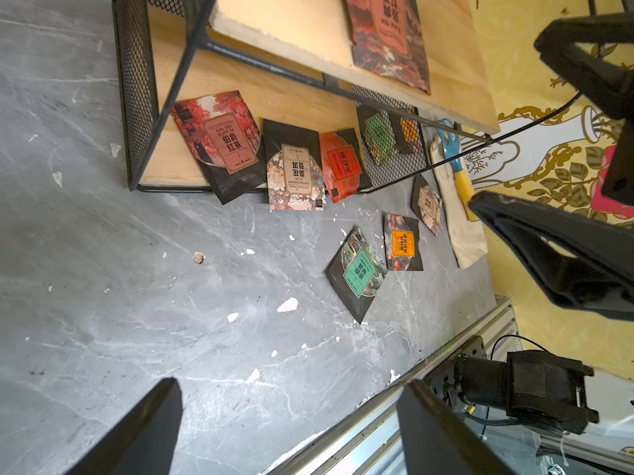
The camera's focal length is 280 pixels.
1. Depth comparison between the point at [297, 366] and the point at [89, 466]: which is farther?
point at [297, 366]
2. Looking at this photo, is the point at [37, 346] farther from the camera than the point at [391, 175]?
no
3. Would you say the point at [546, 231] lies more than 90 millimeters from where the camera is?
yes
